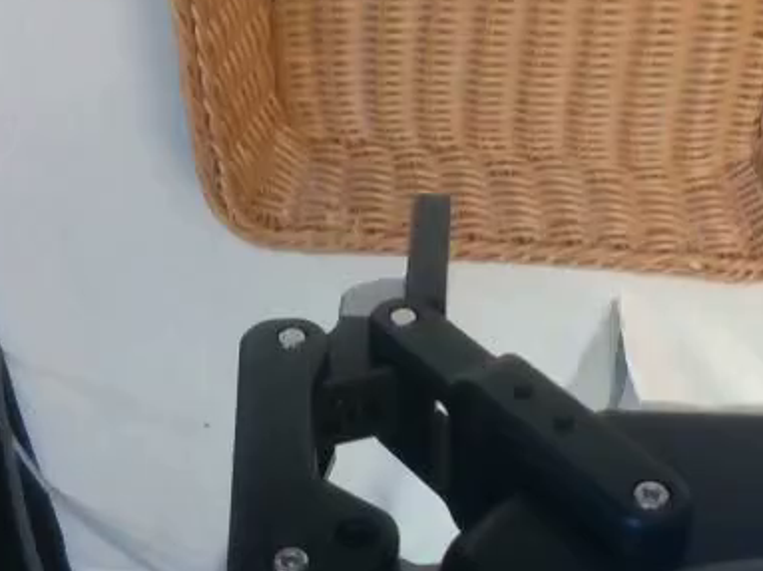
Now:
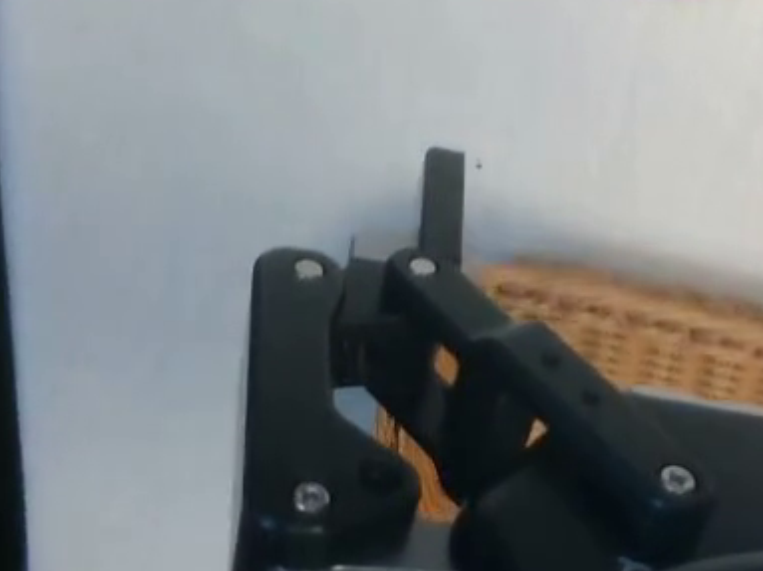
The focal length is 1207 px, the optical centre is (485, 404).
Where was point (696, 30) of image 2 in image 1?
out of view
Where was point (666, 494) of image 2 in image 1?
moved
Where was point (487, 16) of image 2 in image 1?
out of view
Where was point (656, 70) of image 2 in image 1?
out of view
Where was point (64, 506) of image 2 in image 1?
out of view
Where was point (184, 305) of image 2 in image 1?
out of view
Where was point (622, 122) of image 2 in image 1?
out of view
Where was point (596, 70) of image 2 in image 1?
out of view
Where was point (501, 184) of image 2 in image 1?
out of view
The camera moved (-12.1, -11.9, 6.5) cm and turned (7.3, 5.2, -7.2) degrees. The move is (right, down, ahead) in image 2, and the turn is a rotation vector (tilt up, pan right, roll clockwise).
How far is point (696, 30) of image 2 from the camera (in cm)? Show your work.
Match in image 1: out of view, so can't triangulate
Depth by eye ~ 41.6 cm
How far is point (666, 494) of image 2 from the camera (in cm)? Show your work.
Match in image 1: it moved, so can't triangulate
Depth by eye ~ 13.4 cm
